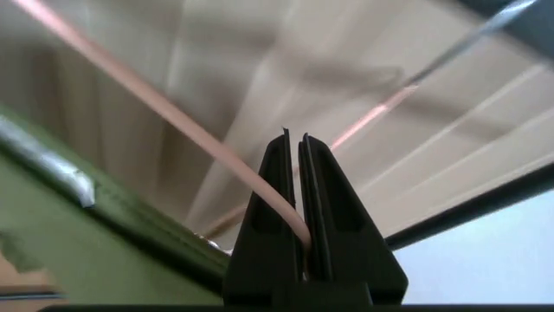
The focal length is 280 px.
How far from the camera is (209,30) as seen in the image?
1.225ft

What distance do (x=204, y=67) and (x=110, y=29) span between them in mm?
130

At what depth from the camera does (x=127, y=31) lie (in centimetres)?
36.5

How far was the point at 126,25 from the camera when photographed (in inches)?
14.10

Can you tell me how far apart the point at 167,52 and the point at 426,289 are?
1.24 meters

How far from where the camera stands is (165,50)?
15.60 inches

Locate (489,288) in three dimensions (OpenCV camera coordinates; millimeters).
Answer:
(718, 438, 919)

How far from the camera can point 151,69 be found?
42.4 centimetres

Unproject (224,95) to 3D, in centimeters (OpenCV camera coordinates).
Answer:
(-8.6, -10.5, 48.5)

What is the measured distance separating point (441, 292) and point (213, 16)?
121.9 centimetres

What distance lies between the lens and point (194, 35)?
0.38m

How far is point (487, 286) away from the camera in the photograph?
3.024 ft

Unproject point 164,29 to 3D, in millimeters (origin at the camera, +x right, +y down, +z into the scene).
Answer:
(-145, -168, 367)

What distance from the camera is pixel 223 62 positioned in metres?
0.43

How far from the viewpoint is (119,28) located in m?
0.36
